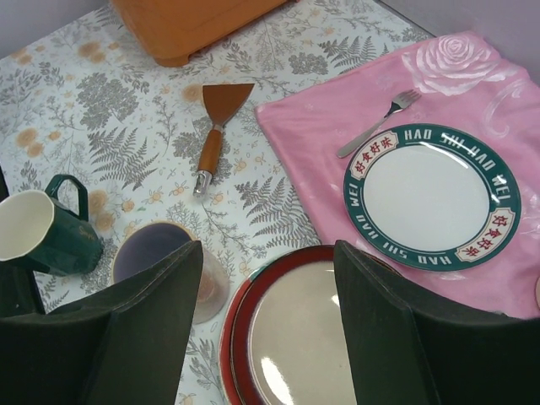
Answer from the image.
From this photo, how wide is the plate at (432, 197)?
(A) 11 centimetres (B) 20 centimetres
B

